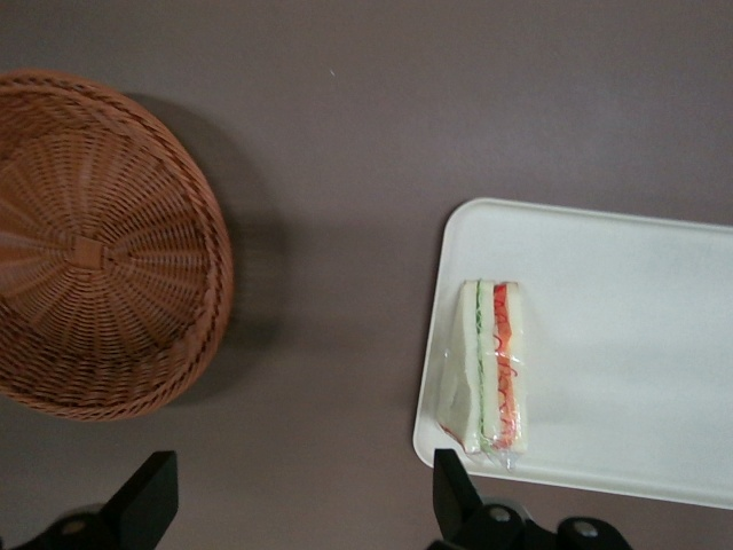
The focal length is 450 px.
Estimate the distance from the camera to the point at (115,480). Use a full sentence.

In camera coordinates, the point at (115,480) has a depth of 47.4 centimeters.

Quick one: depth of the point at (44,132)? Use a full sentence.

The point at (44,132) appears at a camera distance of 38.1 centimeters.

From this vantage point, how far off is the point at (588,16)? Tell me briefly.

The point at (588,16) is at a depth of 35.0 centimeters.

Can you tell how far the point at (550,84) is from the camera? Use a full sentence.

From the lens, the point at (550,84) is about 36.2 centimeters away.

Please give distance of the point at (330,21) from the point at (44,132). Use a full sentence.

From the point at (330,21) to the point at (44,132) it is 26.4 centimeters.

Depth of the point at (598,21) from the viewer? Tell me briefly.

The point at (598,21) is at a depth of 35.1 centimeters.

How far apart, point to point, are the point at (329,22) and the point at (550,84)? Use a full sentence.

The estimated distance from the point at (550,84) to the point at (329,22) is 18.9 centimeters.

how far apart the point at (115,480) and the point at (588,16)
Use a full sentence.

The Euclidean distance from the point at (115,480) to the point at (588,16) measures 62.8 centimeters.

